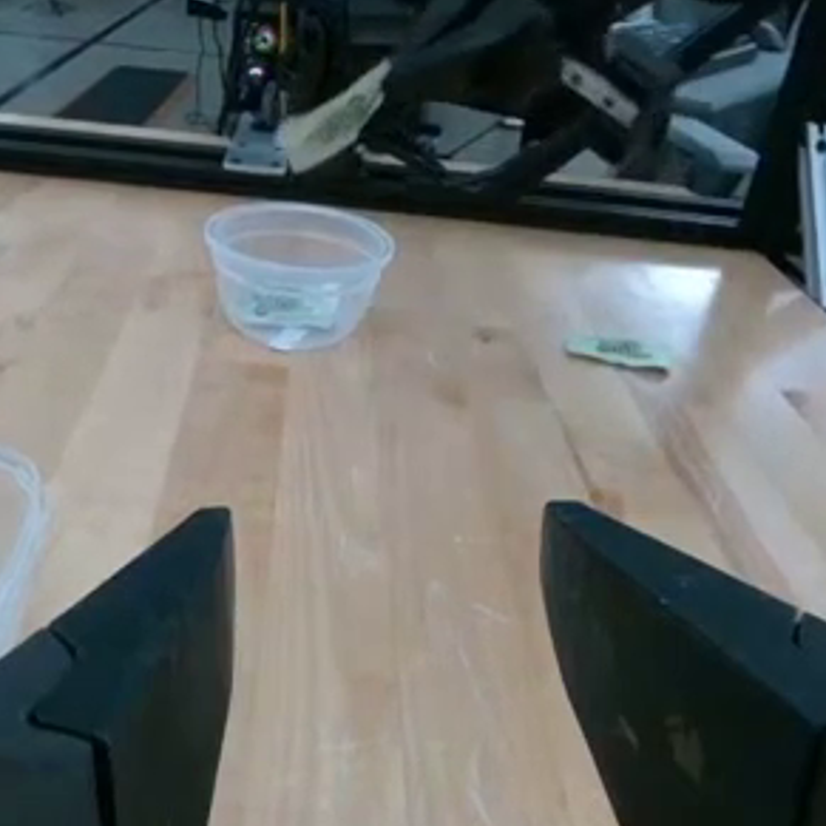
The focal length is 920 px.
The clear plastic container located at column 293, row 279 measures 8.9 centimeters across.
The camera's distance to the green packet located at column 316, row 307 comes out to 50.5 centimeters.
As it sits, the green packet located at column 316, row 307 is 3.3 centimeters tall.
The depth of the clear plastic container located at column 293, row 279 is 49.0 centimeters.
